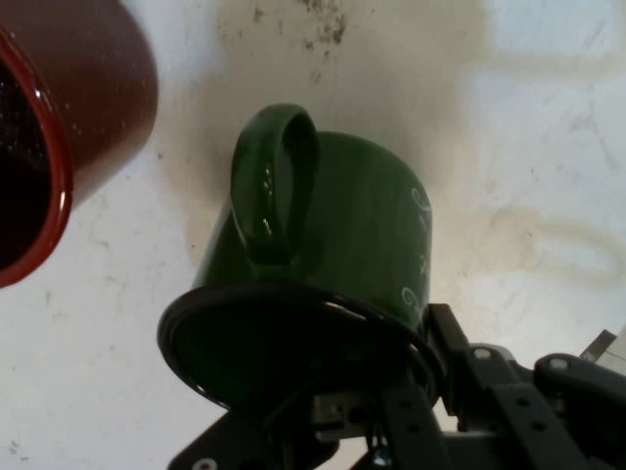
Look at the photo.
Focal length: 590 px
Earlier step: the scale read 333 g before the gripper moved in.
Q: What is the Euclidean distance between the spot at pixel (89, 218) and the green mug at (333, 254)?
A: About 16.8 cm.
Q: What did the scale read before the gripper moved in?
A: It read 333 g.
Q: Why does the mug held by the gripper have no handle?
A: It does have a handle, which is on the side facing the camera.
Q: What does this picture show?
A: It shows a robot gripper at the rim of a green mug, with a dark red mug nearby on a stained white surface.
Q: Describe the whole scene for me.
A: A black gripper is at the rim of a green mug with a dark edge, which is over a white surface marked with stains and dark specks. Part of a dark red mug can be seen at the upper left.
